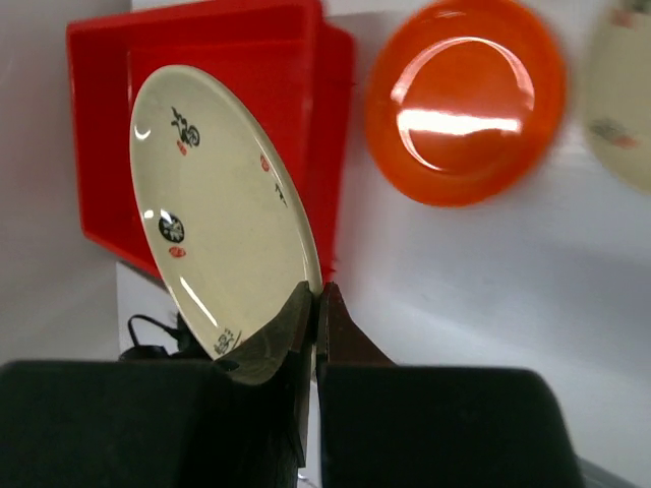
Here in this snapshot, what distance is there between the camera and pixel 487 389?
0.106ft

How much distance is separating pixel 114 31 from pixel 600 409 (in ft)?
2.032

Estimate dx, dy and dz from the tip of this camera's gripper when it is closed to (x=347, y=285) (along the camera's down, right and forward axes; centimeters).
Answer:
(2.5, 1.9, 25.2)

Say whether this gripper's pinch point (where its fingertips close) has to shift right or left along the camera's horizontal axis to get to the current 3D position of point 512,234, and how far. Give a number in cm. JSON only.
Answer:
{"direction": "right", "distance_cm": 13.9}

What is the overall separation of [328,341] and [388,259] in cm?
28.2

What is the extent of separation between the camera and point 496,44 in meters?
0.278

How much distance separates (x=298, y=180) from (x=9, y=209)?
0.496 meters

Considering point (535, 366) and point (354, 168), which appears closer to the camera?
point (535, 366)

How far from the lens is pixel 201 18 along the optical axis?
36.4cm

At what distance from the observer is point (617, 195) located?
0.254 metres

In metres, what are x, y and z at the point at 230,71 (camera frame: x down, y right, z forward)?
(-0.190, -0.117, 0.446)

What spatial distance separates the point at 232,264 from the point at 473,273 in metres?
0.203

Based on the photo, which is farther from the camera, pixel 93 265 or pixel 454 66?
pixel 93 265

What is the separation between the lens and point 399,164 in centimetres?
33.5

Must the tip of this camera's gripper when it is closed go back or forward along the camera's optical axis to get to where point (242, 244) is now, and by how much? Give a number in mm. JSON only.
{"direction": "forward", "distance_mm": 40}

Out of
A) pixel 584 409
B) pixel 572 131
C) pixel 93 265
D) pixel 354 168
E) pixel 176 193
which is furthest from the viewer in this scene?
pixel 93 265

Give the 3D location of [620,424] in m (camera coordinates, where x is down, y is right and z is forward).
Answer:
(0.127, 0.199, 0.274)

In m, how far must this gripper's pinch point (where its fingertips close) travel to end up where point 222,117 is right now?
0.080

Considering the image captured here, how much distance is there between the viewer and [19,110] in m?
0.536

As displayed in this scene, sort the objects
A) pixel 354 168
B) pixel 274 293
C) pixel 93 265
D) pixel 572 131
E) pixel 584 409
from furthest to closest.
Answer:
pixel 93 265 > pixel 354 168 > pixel 584 409 > pixel 572 131 > pixel 274 293

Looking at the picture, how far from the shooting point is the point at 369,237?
0.376 metres

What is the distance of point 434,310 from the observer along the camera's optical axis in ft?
1.137

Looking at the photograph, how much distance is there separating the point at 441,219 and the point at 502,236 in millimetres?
50

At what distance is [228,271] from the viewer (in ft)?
0.673

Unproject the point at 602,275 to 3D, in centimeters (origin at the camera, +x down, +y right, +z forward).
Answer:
(2.3, 18.0, 26.6)

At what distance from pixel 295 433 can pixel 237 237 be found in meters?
0.138
